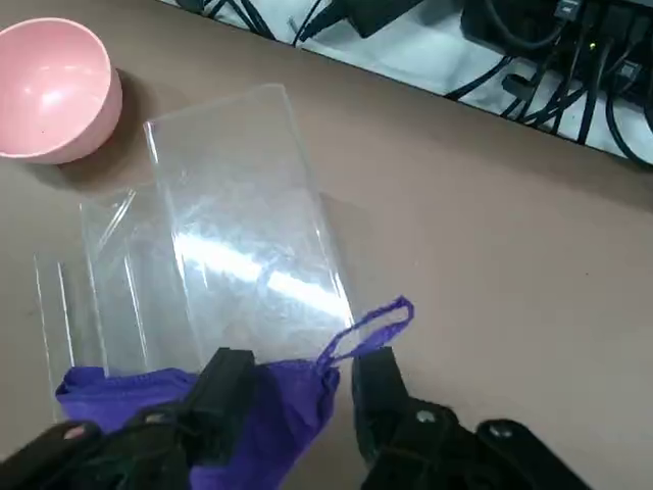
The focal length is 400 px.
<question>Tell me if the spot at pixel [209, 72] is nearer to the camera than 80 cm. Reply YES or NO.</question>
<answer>YES</answer>
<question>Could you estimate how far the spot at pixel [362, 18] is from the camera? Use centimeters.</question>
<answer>Approximately 37.1 cm</answer>
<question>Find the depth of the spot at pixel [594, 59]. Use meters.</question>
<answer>Approximately 0.327 m</answer>
